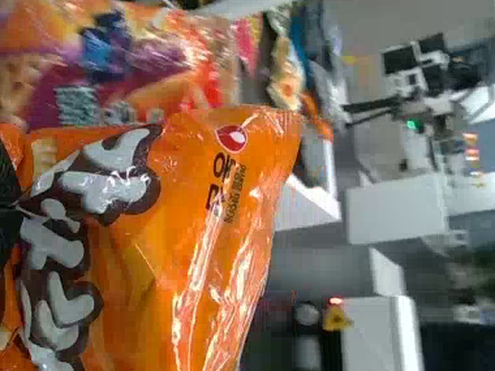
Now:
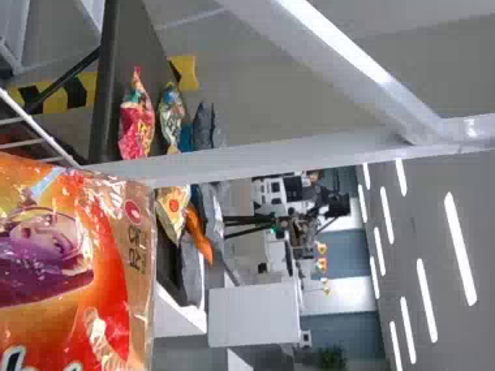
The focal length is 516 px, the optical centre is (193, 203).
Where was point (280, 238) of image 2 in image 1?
[422, 133]
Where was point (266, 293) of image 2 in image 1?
[406, 188]
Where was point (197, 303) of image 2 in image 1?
[323, 185]
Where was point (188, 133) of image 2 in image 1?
[299, 23]
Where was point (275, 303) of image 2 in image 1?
[417, 197]
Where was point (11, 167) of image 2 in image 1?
[134, 6]
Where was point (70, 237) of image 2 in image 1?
[174, 42]
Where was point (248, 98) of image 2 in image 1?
out of view
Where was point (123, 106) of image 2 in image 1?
hidden
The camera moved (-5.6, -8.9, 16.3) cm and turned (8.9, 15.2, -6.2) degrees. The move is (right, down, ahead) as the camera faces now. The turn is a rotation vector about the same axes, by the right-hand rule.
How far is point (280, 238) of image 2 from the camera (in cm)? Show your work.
Same point in image 1: (422, 133)
Lens distortion: small
With the camera's turn undone = (422, 133) rotated by (-8.9, -15.2, 6.2) degrees = (273, 232)
Parallax in x = 273 − 280 = -7 px, too small to triangulate
Depth by eye ≈ 739.5 cm
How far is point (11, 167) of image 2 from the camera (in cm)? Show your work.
Same point in image 1: (134, 6)
Lens distortion: small
With the camera's turn undone = (134, 6) rotated by (-8.9, -15.2, 6.2) degrees = (12, 72)
Parallax in y = 72 − 167 = -95 px
Pixels from centre = 72 − 203 = -131 px
Depth = (focal length × move down − pixels from centre × move ahead) / parallax = (516 × (-8.9) − (-131) × 16.3) / (-95) = (-4592.4 − (-2135.3)) / (-95) = -2457.1 / (-95) = 25.9 cm
